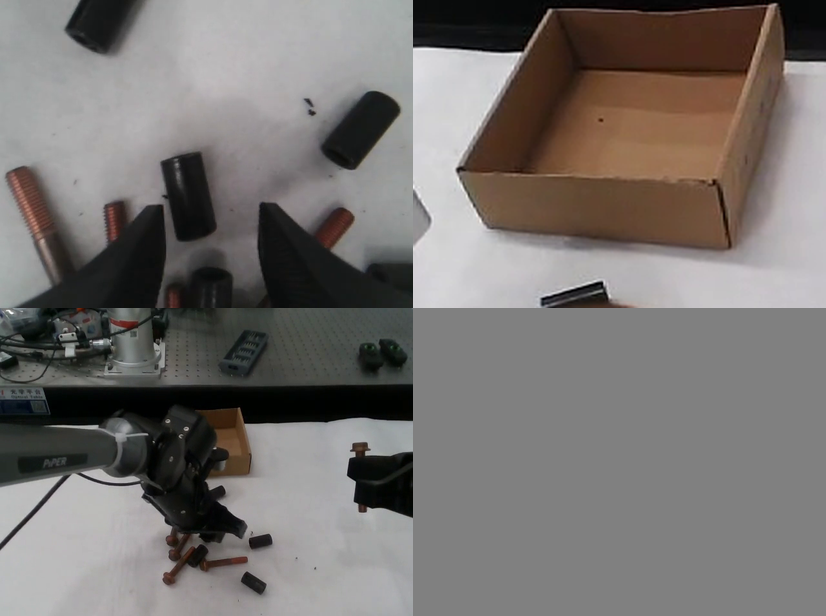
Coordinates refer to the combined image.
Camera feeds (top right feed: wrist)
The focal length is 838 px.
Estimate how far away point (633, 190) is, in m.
0.42
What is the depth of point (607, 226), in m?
0.44
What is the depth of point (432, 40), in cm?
63.7
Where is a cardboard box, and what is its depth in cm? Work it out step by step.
Location: (641, 124)
Edges: (495, 104), (767, 129)
Span in the image = √((767 − 495)² + (129 − 104)²) = 273 px
True span ≈ 15.4 cm
Depth = focal length × true span / span in the image = 838 × 15.4 / 273 = 47.3 cm
